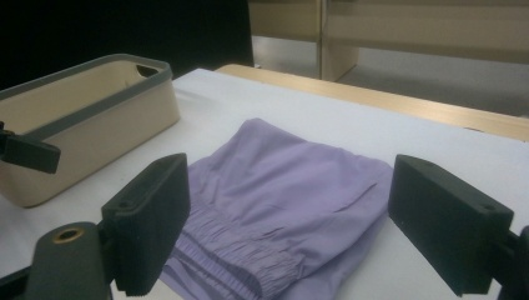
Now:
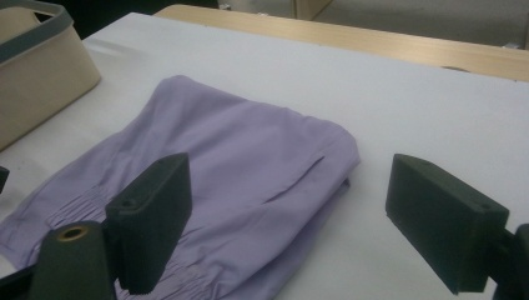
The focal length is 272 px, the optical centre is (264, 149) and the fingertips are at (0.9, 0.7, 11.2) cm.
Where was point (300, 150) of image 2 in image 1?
[355, 179]
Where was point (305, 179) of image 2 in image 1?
[362, 198]
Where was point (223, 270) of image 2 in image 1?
[305, 257]
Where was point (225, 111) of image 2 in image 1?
[292, 147]
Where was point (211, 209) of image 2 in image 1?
[289, 215]
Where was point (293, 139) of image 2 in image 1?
[349, 170]
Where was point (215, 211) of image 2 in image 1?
[293, 217]
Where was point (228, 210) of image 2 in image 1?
[303, 217]
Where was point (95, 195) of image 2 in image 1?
[197, 200]
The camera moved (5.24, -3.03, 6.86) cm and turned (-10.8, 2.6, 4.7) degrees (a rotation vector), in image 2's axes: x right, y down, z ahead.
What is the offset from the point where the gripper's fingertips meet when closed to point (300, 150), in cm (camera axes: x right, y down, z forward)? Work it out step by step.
Same point in image 1: (355, 179)
Lens distortion: small
With the camera's turn undone = (355, 179) rotated by (10.8, -2.6, -4.7) degrees = (341, 121)
Shift in x = 341 - 300 = 41 px
Pixels from centre = 341 - 264 = 77 px
Depth = (focal length × move right - pixels from centre × move ahead) / shift = (272 × 5.24 - 77 × 6.86) / 41 = (1425.28 - 528.22) / 41 = 897.06 / 41 = 21.9 cm
Right of the camera = (x - centre x) × depth / focal length = (300 - 264) × 21.9 / 272 = 2.9 cm
Down from the camera = (y - centre y) × depth / focal length = (150 - 149) × 21.9 / 272 = 0.1 cm
Offset = (right, down, depth) - fingertips = (2.9, 0.1, 21.9) - (0.9, 0.7, 11.2) = (2.0, -0.6, 10.7) cm
Between the fingers? no
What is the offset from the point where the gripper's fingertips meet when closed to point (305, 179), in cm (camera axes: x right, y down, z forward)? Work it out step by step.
Same point in image 1: (362, 198)
Lens distortion: small
With the camera's turn undone = (362, 198) rotated by (10.8, -2.6, -4.7) degrees = (349, 138)
Shift in x = 349 - 305 = 44 px
Pixels from centre = 349 - 264 = 85 px
Depth = (focal length × move right - pixels from centre × move ahead) / shift = (272 × 5.24 - 85 × 6.86) / 44 = (1425.28 - 583.1) / 44 = 842.18 / 44 = 19.1 cm
Right of the camera = (x - centre x) × depth / focal length = (305 - 264) × 19.1 / 272 = 2.9 cm
Down from the camera = (y - centre y) × depth / focal length = (179 - 149) × 19.1 / 272 = 2.1 cm
Offset = (right, down, depth) - fingertips = (2.9, 2.1, 19.1) - (0.9, 0.7, 11.2) = (2.0, 1.4, 7.9) cm
Between the fingers? no
